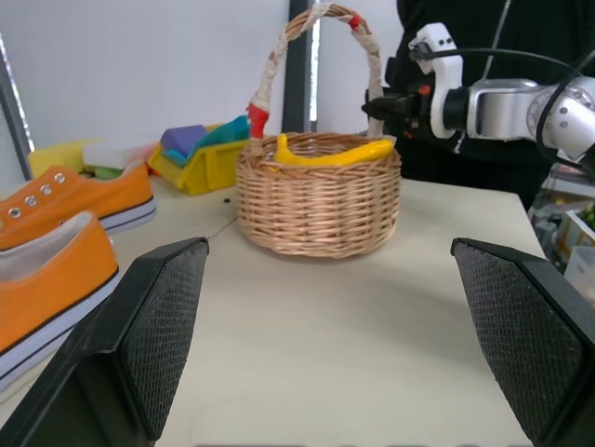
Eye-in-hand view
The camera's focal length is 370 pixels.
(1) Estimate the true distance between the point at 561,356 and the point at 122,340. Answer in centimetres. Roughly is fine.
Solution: Approximately 7 centimetres
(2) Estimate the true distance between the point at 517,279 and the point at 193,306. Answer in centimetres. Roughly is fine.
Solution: Approximately 7 centimetres
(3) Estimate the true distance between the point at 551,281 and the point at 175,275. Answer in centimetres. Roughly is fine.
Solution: Approximately 7 centimetres
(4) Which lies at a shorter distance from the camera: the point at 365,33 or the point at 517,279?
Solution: The point at 517,279
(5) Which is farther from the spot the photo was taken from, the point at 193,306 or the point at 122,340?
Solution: The point at 193,306
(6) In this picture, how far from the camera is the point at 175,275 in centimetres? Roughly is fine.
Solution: Approximately 8 centimetres
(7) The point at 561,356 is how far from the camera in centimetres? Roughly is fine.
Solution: Approximately 6 centimetres
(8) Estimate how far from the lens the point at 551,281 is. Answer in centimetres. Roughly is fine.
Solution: Approximately 7 centimetres
